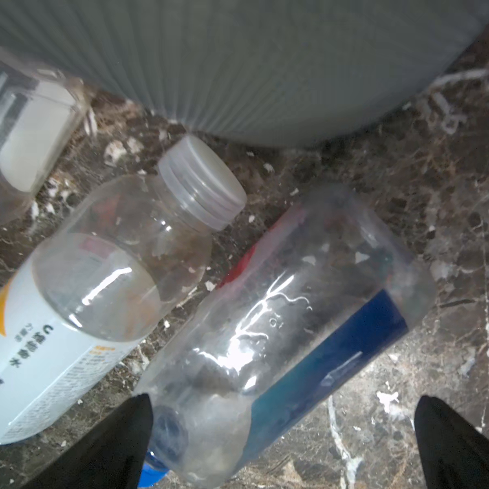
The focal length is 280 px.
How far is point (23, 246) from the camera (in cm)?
19.9
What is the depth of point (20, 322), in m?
0.118
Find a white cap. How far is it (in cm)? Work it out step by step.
Position in the image: (201, 182)
Opposite edges: (180, 202), (225, 164)
Size in pixels = √((225 − 180)² + (202 − 164)²) = 59 px
True size ≈ 2.6 cm
Distance from the camera = focal length × true size ÷ size in pixels = 280 × 2.6 ÷ 59 = 12.3 cm
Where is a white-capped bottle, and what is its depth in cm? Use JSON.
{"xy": [95, 286], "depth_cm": 11.9}
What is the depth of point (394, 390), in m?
0.160
